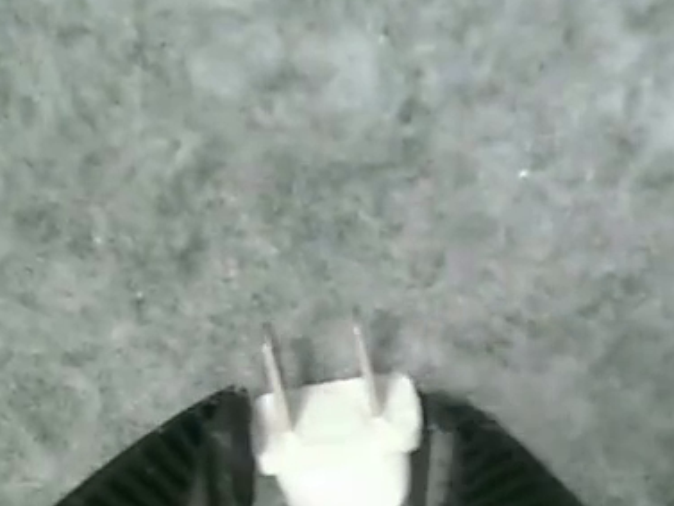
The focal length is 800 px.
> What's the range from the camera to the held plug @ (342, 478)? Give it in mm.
115
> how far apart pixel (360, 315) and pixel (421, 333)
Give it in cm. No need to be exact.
1
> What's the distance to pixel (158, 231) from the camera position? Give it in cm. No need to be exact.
12
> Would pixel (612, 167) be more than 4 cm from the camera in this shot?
Yes
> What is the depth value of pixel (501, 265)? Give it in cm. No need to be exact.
11
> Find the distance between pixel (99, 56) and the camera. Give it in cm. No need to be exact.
11
